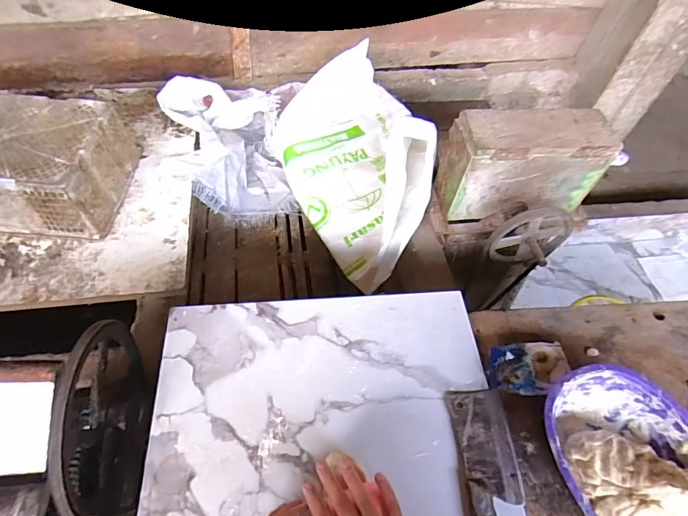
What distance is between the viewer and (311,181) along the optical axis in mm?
1200

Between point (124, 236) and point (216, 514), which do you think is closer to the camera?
point (216, 514)

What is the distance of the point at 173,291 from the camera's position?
0.968m

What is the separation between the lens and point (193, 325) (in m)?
0.691

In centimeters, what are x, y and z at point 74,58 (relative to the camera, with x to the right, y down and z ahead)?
(-84.3, -62.5, 133.8)

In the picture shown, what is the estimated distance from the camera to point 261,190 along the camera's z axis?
4.568 ft

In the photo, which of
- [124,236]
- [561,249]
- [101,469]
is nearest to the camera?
[101,469]

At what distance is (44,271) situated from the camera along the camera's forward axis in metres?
0.975

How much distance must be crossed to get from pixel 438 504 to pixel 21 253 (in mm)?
1038

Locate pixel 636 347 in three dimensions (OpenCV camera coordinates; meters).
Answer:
(0.504, 0.154, 0.738)

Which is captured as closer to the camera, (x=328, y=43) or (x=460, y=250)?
(x=460, y=250)

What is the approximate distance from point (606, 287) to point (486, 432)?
4.944 feet

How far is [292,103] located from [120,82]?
621 mm

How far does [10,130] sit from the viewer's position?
3.343 feet

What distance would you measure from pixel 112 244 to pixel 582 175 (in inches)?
44.58

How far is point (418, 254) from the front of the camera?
1097 mm

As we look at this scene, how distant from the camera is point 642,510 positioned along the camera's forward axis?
1.719ft

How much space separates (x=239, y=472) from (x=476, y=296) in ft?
3.054

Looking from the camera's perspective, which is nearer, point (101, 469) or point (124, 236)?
point (101, 469)

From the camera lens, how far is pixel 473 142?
912mm

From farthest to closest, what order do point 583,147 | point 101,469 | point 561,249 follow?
point 561,249 > point 583,147 > point 101,469

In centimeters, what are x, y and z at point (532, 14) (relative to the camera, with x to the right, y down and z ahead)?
(67.6, -87.1, 153.1)

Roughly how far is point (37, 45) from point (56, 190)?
691mm
